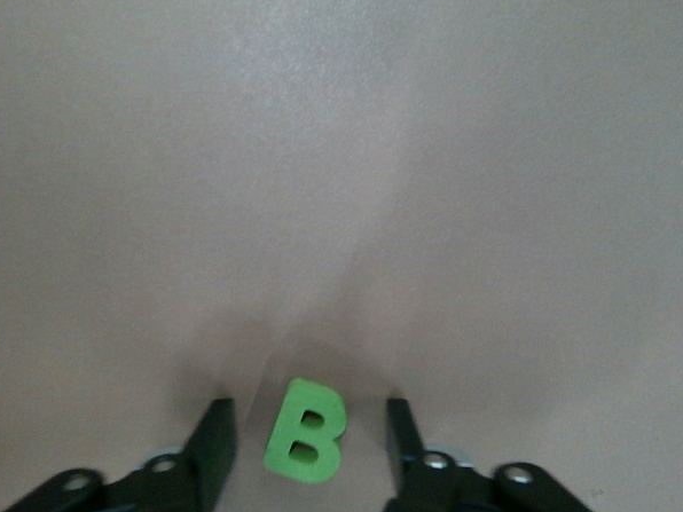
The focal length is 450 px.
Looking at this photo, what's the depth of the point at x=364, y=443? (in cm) 15.7 centimetres
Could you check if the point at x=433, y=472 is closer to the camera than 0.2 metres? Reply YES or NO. YES
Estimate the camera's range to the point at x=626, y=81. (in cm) 14.3 centimetres
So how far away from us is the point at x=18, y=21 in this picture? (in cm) 14.4 centimetres
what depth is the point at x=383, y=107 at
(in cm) 14.5 centimetres
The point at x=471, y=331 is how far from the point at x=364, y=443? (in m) 0.055 metres
